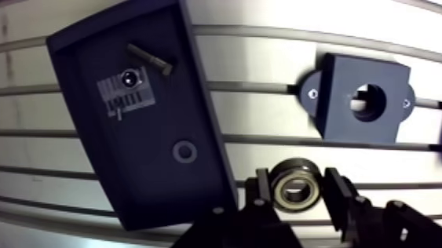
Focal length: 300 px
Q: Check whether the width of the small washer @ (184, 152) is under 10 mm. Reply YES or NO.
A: NO.
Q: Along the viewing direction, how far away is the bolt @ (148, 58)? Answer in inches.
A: Approx. 9.2 in.
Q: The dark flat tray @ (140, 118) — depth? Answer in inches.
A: Approx. 10.5 in.
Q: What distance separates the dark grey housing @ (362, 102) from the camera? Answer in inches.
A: Approx. 10.5 in.
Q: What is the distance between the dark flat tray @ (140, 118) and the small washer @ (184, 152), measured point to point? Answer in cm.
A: Approx. 5.3 cm.
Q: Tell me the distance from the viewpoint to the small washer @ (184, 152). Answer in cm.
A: Approx. 28.2 cm.
